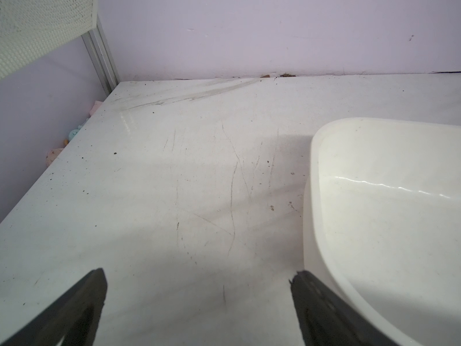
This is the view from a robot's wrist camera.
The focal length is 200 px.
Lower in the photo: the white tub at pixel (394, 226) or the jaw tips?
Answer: The jaw tips.
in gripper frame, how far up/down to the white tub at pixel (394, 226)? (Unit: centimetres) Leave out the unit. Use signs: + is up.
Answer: -3.3
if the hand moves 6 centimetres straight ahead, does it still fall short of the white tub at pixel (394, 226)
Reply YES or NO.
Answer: YES.
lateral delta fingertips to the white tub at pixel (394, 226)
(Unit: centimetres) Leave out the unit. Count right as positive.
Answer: +17.4
